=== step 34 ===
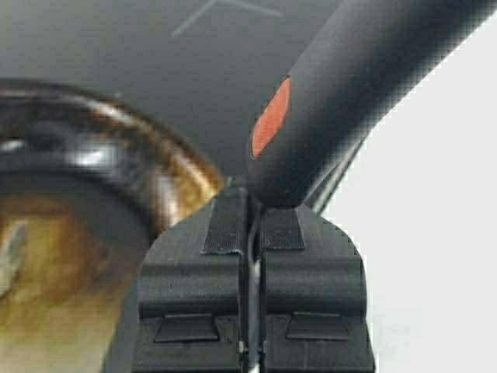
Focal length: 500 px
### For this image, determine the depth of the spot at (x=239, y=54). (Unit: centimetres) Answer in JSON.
{"answer_cm": 40.4}

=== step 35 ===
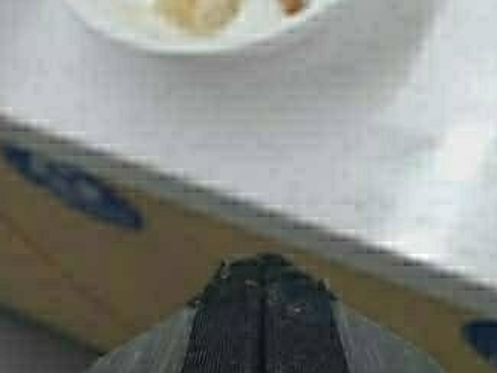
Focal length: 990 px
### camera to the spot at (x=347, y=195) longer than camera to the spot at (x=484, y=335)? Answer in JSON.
{"answer": false}

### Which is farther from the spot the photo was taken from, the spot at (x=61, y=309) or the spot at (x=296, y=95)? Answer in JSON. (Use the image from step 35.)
{"answer": "spot at (x=61, y=309)"}

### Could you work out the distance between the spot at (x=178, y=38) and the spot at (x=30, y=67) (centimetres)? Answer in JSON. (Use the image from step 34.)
{"answer_cm": 11.9}

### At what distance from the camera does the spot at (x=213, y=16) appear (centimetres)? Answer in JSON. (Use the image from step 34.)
{"answer_cm": 44.2}

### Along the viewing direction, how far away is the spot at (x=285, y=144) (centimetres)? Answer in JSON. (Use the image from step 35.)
{"answer_cm": 37.9}

